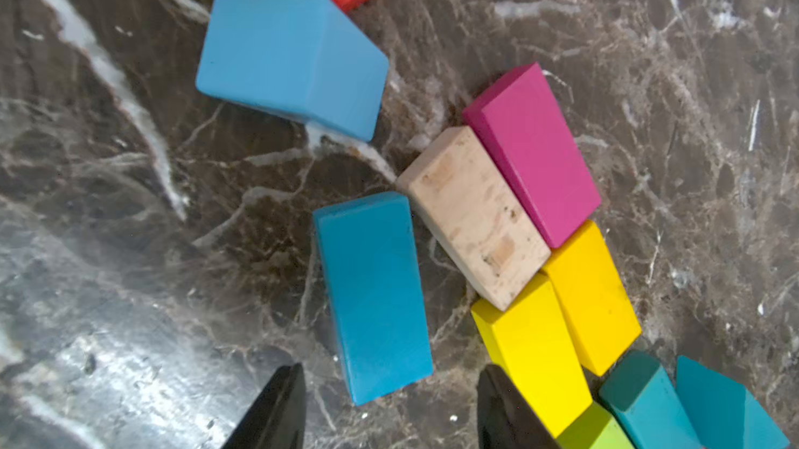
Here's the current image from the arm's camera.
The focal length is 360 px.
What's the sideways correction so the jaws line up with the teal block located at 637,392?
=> right by 11.4 cm
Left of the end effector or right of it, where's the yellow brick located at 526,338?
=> right
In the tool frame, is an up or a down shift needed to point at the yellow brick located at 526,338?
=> down
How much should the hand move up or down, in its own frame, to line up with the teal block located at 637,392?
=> down by 6.7 cm
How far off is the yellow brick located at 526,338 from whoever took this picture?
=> 13.8 cm
